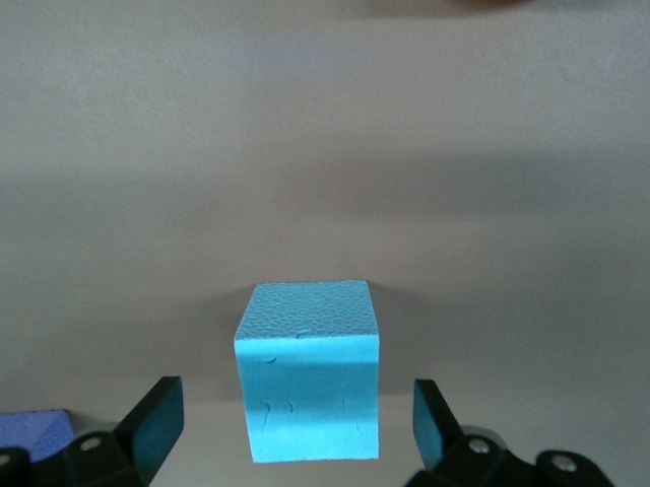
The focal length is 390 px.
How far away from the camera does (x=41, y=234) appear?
20.5cm

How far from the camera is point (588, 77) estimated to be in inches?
7.08

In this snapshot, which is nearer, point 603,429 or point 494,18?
point 494,18

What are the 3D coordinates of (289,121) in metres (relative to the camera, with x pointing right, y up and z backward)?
(-0.018, 0.059, -0.187)

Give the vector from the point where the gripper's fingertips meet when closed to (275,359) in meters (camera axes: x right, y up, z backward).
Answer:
(-0.010, 0.013, 0.005)

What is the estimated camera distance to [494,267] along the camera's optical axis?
208 mm

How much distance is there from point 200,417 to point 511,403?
18.7 centimetres

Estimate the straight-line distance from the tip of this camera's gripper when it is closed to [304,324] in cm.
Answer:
2.6

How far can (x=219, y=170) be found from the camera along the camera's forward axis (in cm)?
19.4

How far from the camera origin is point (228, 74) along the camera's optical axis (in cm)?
18.1

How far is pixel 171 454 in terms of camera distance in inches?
9.69

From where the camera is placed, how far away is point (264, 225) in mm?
202

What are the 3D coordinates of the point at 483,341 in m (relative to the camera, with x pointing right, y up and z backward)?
(0.088, -0.054, -0.221)

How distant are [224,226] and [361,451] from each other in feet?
0.410

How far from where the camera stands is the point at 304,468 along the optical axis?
248 mm

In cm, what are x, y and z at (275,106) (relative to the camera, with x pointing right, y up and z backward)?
(-2.4, 6.6, -18.5)

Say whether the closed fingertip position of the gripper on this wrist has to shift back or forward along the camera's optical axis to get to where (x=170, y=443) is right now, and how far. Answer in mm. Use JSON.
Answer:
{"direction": "back", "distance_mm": 26}

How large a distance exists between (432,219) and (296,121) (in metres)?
0.083

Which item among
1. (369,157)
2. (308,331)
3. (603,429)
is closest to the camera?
(308,331)

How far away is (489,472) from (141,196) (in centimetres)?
18.7

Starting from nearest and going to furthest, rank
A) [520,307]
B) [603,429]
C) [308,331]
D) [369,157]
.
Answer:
[308,331], [369,157], [520,307], [603,429]

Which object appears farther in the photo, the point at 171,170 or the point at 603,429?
the point at 603,429

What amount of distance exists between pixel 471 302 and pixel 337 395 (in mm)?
95

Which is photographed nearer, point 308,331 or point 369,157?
point 308,331

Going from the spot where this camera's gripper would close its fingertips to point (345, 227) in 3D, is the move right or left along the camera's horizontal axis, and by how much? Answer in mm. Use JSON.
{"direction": "right", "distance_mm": 20}

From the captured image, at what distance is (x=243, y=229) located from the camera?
20.3cm

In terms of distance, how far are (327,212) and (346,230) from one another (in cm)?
1.4
